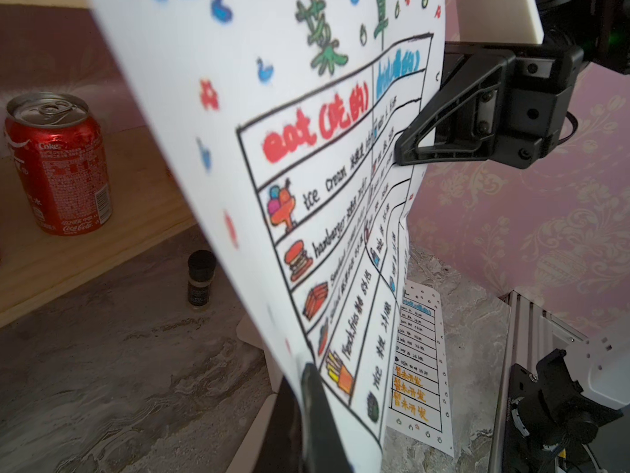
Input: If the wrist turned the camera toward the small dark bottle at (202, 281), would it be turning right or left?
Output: Left.
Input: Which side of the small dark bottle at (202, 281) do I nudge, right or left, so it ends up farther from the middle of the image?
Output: Right.
